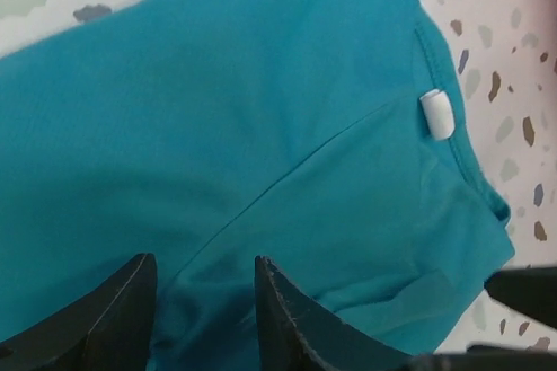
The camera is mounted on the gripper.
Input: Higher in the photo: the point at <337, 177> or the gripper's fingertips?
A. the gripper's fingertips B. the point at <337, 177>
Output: B.
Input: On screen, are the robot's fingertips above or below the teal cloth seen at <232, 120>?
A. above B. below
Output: B.
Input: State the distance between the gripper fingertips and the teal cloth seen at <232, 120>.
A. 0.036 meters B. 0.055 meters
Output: B.
